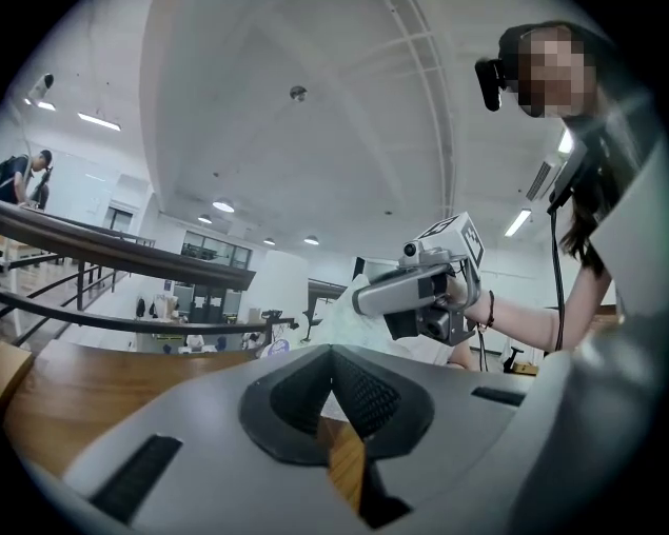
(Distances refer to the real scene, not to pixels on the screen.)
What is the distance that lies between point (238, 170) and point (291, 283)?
394.9cm

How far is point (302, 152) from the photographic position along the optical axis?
8.233ft

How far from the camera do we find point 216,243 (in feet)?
17.604

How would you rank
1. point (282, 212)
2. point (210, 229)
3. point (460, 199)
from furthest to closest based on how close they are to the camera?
point (210, 229) → point (282, 212) → point (460, 199)

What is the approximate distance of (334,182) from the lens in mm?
3196

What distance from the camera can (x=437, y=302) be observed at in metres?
0.166

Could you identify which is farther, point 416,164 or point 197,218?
point 197,218

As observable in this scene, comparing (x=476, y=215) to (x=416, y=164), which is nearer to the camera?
(x=416, y=164)

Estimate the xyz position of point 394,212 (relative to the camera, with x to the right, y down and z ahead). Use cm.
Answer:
(152.7, -140.6, 378.6)

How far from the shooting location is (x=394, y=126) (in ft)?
5.834

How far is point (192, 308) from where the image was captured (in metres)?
4.409

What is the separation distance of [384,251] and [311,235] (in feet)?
8.671

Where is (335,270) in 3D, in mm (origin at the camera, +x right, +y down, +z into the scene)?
(39, 99, 5924)

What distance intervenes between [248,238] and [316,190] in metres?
4.025

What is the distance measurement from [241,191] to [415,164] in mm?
4148

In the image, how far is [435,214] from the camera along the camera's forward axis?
345.0 centimetres

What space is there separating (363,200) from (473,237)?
12.516ft

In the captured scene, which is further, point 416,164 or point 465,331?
point 416,164

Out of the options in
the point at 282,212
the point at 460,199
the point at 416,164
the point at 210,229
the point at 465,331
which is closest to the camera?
the point at 465,331

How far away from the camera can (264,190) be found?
362.8 centimetres

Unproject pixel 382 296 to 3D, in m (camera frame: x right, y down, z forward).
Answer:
(0.045, 0.027, 0.143)

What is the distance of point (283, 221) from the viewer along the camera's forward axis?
5033 mm

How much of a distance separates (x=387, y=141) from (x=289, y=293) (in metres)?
2.789
